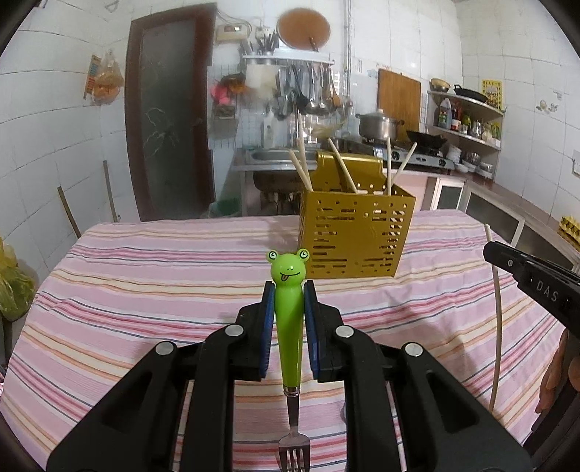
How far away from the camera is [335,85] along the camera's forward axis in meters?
1.281

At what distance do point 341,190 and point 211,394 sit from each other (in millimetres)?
326

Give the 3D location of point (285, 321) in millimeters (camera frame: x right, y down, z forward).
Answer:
(-2, 44, 112)

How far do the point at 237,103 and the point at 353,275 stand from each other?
4.533 ft

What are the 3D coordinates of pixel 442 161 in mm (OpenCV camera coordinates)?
(1006, -485, 1185)

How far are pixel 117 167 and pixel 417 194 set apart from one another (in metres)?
2.121

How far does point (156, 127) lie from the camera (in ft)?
4.072

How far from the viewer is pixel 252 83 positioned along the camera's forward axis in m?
1.088

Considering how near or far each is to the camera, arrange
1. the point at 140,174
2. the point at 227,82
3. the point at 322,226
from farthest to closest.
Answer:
the point at 140,174 → the point at 227,82 → the point at 322,226

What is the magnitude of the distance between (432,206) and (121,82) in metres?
2.301

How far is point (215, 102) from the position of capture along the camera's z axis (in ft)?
3.982

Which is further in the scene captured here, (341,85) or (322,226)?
(341,85)

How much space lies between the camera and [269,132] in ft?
4.431

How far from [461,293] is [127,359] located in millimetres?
458

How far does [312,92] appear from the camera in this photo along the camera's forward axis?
1243mm

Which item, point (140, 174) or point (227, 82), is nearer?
point (227, 82)

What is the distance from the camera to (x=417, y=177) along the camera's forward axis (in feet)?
3.931

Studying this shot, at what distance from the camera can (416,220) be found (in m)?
0.487

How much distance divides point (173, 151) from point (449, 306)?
1.663m

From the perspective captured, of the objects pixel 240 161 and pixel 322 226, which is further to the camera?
pixel 240 161

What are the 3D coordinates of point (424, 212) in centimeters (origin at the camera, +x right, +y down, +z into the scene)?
(36.2, -6.1, 53.0)

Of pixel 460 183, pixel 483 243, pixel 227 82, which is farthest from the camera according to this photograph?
pixel 460 183

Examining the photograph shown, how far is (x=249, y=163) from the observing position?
3.210 feet
